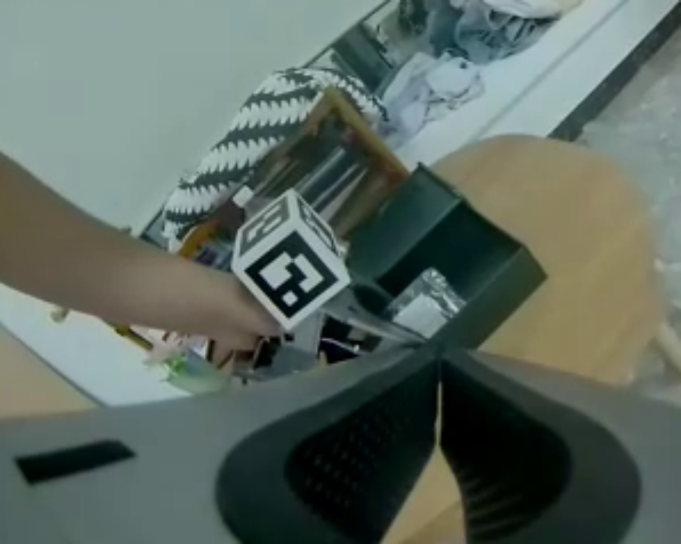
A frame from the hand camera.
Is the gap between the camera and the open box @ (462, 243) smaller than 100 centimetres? yes
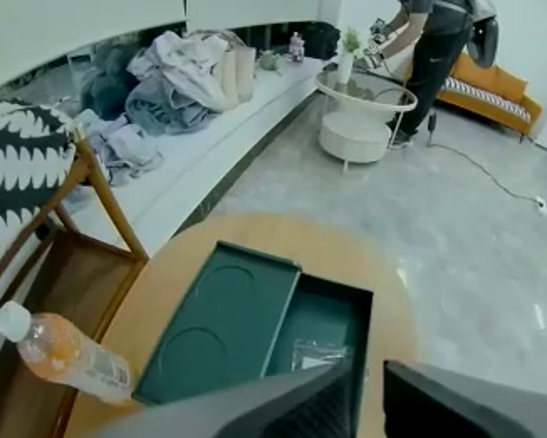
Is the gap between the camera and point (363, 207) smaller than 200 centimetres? yes
